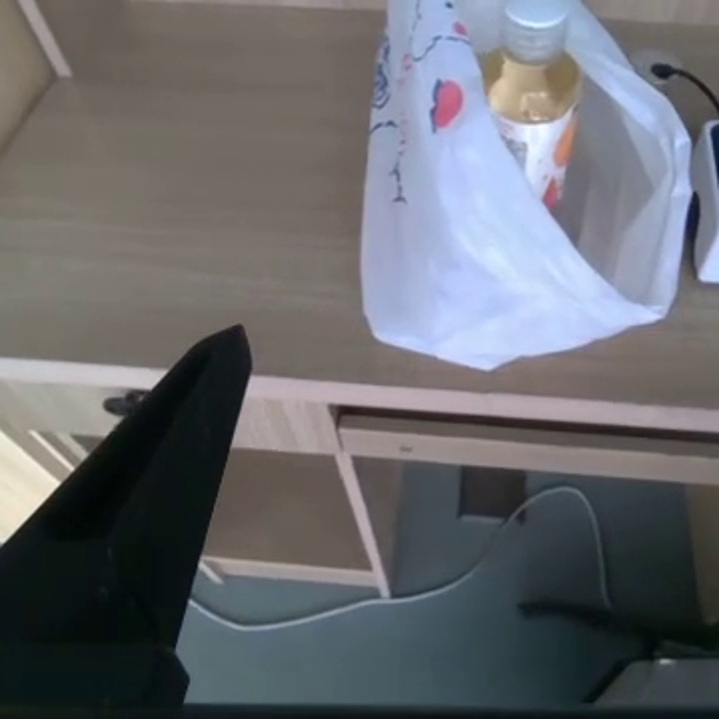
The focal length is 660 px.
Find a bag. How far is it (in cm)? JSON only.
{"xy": [488, 292], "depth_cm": 36.2}
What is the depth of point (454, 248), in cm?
36.1
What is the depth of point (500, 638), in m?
1.022
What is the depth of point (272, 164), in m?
0.571
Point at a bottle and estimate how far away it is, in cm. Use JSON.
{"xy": [532, 78], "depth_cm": 39.4}
